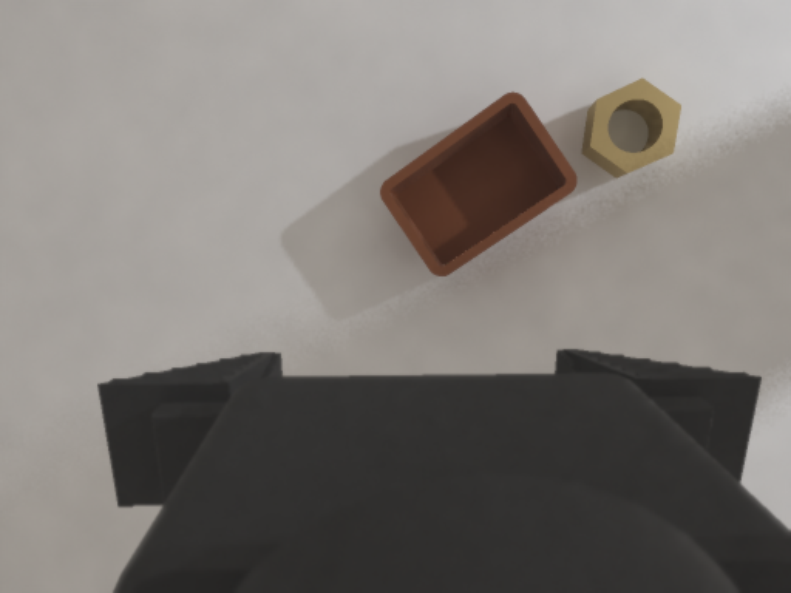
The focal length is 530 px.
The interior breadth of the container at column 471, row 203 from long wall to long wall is 46 mm.
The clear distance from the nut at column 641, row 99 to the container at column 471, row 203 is 15 mm.
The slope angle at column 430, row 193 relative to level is 0 degrees.
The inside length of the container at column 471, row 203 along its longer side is 72 mm.
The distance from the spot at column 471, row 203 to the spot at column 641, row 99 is 93 mm.
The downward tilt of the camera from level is 80 degrees.
